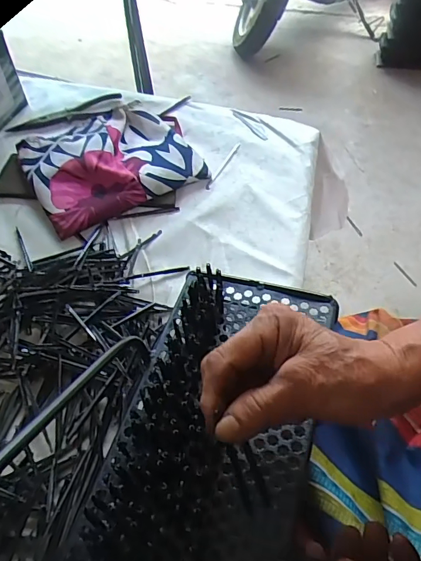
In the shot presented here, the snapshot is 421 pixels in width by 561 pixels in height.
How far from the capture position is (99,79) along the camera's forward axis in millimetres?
2213

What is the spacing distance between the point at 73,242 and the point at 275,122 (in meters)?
0.39

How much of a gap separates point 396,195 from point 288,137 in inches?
34.44

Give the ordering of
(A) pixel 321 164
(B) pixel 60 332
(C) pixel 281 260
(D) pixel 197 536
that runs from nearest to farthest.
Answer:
1. (D) pixel 197 536
2. (B) pixel 60 332
3. (C) pixel 281 260
4. (A) pixel 321 164

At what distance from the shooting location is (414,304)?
1203 millimetres

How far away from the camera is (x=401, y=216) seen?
138.2 centimetres

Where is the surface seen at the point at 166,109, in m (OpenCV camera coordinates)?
(-0.074, -0.290, 0.749)

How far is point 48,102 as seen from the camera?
2.570 feet

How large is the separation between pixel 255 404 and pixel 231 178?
453 mm

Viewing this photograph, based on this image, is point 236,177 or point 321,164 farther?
point 321,164

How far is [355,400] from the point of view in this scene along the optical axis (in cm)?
24.5

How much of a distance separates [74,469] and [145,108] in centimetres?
56.1

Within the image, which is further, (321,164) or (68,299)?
(321,164)

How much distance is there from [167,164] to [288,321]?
0.43 m

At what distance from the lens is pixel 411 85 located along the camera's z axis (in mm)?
1985

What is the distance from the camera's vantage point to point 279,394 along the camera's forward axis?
24.4 centimetres

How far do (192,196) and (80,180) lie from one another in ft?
0.51

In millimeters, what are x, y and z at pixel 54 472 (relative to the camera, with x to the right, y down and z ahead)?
(-138, 170, 391)

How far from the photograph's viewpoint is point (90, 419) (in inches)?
16.47

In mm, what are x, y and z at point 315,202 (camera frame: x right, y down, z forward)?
(192, -142, 809)

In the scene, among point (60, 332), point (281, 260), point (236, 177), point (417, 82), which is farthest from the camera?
point (417, 82)

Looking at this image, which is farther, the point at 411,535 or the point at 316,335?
the point at 411,535

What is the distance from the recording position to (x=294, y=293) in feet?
1.35
